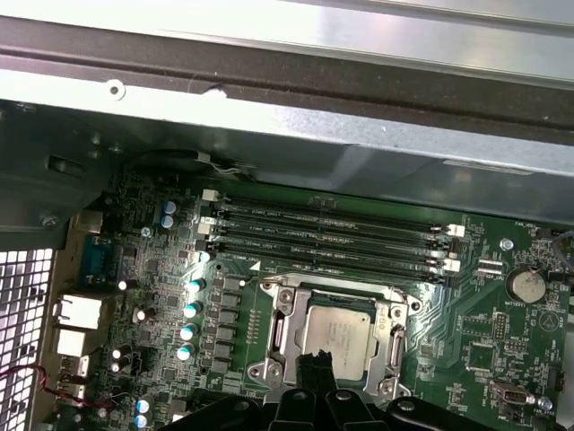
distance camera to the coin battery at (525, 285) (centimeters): 21.6
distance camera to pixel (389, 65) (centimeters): 7.7
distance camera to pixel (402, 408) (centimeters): 10.5
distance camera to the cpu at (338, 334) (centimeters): 21.5
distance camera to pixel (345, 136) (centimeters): 7.9
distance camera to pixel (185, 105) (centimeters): 8.0
